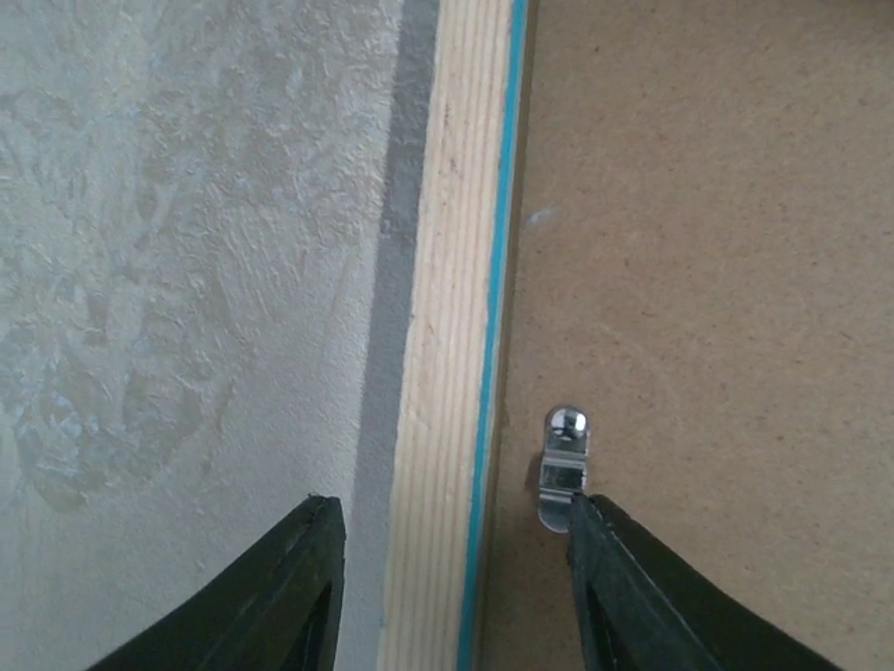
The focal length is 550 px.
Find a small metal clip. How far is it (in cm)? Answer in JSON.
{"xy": [566, 432], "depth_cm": 9.9}
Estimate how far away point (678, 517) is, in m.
0.09
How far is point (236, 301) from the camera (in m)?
0.13
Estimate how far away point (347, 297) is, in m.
0.13
